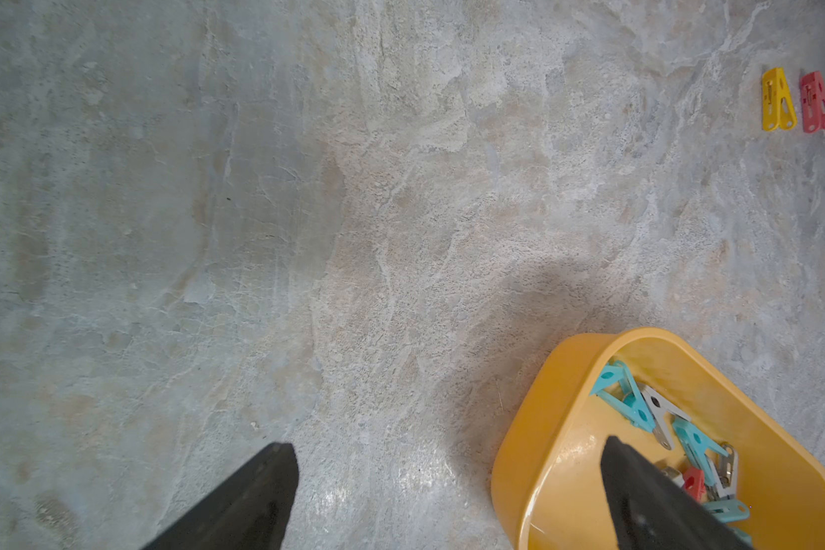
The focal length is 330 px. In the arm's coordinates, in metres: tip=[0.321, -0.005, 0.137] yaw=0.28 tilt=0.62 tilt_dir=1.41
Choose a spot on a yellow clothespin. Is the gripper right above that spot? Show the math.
Yellow clothespin: pixel (777, 98)
Spot straight below the gripper: (394, 364)
Gap right in the image ~ 0.358 m
Gap up in the image ~ 0.216 m
Image right, in the arm's axes = (cos(yaw), sin(yaw)) = (cos(0.28), sin(0.28)) = (0.961, 0.276)
Image up, in the arm's axes = (-sin(yaw), cos(yaw)) = (-0.276, 0.961)
Move = gap right * image right + gap up * image up = 0.358 * (0.961, 0.276) + 0.216 * (-0.276, 0.961) = (0.284, 0.306) m
New position = tip + move = (0.321, -0.005) + (0.284, 0.306) = (0.605, 0.301) m
Distance to move = sqrt(0.284**2 + 0.306**2) = 0.417 m
Lined up (within 0.02 m)? 0.417 >= 0.02, so no
